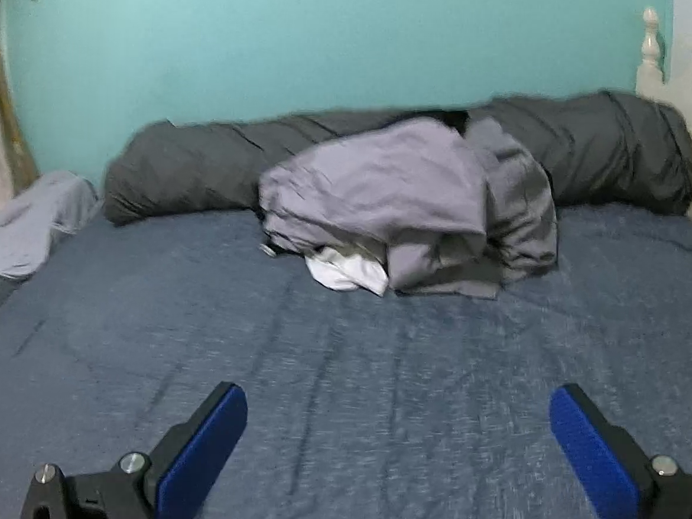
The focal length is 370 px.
| closer to viewer the light grey jacket at x=457, y=211 vs the dark grey duvet at x=398, y=494 | the dark grey duvet |
| the light grey jacket at x=457, y=211 breadth | 29.7 cm |
